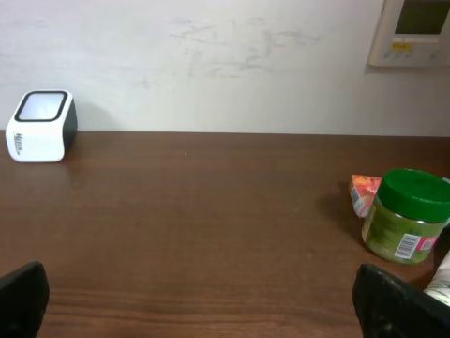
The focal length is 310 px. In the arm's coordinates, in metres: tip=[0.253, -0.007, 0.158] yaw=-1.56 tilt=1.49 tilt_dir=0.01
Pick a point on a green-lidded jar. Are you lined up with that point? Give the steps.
Green-lidded jar: pixel (415, 201)
Spot straight below the gripper: below the picture
Gap right in the picture: about 0.206 m
Gap up in the picture: about 0.169 m
Picture right, in the arm's axes = (cos(yaw), sin(yaw)) = (cos(-1.56), sin(-1.56)) = (0.011, -1.000)
Picture up, in the arm's axes = (-sin(yaw), cos(yaw)) = (1.000, 0.011)
Move = gap right * picture right + gap up * picture up = 0.206 * (0.011, -1.000) + 0.169 * (1.000, 0.011) = (0.171, -0.204) m
New position = tip + move = (0.253, -0.007) + (0.171, -0.204) = (0.424, -0.211) m
Length of the move = sqrt(0.171^2 + (-0.204)^2) = 0.266 m
Lined up (within 0.02 m)? 0.266 >= 0.02, so no
